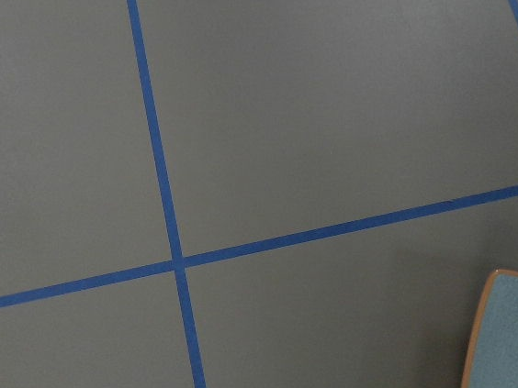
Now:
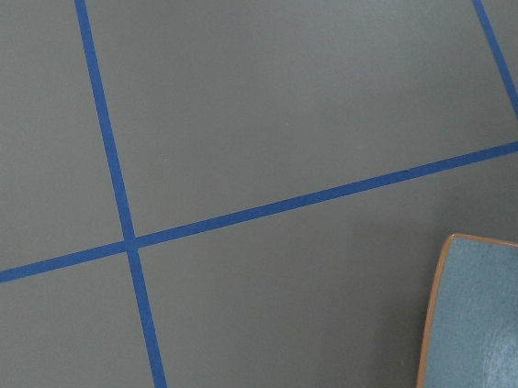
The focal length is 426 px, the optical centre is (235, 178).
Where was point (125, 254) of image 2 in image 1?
[172, 273]
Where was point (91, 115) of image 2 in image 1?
[145, 139]
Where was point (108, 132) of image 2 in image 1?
[160, 156]
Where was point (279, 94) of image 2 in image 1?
[324, 123]
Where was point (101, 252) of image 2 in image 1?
[151, 270]
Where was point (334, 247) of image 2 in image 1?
[375, 275]
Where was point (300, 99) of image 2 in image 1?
[345, 128]
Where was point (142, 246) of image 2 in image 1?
[189, 266]
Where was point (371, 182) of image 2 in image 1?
[414, 212]
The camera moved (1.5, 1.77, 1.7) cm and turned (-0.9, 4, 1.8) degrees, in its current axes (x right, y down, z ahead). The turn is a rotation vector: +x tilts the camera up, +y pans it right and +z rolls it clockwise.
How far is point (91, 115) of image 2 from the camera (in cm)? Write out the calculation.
Match in image 1: (145, 139)
Lens distortion: small
Corrected for the turn = (145, 139) rotated by (0.9, -4, -1.8) degrees = (112, 135)
Parallax in x = 112 - 91 = 21 px
Pixels from centre = 112 - 235 = -123 px
Depth = (focal length * move right - pixels from centre * move ahead) / parallax = (426 * 1.5 - (-123) * 1.7) / 21 = (639 - (-209.1)) / 21 = 848.1 / 21 = 40.4 cm
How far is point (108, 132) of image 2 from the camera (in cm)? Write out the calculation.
Match in image 1: (160, 156)
Lens distortion: small
Corrected for the turn = (160, 156) rotated by (0.9, -4, -1.8) degrees = (128, 152)
Parallax in x = 128 - 108 = 20 px
Pixels from centre = 128 - 235 = -107 px
Depth = (focal length * move right - pixels from centre * move ahead) / parallax = (426 * 1.5 - (-107) * 1.7) / 20 = (639 - (-181.9)) / 20 = 820.9 / 20 = 41.0 cm
